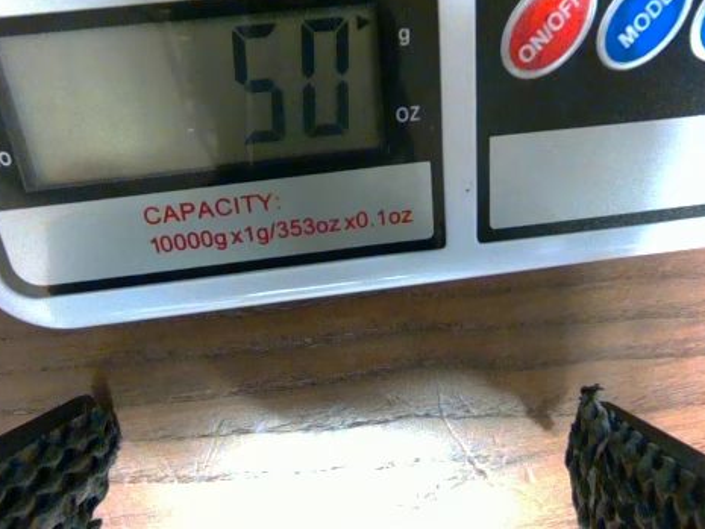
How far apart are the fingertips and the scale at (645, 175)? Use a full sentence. Measured from the fingertips, the scale at (645, 175) is 7.0 cm away.
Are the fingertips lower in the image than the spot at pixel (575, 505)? No.
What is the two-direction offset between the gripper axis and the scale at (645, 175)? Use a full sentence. The sideways and vertical offset from the gripper's axis to the scale at (645, 175) is 5.0 cm to the right and 4.9 cm up.
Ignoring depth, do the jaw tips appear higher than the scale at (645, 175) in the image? No.
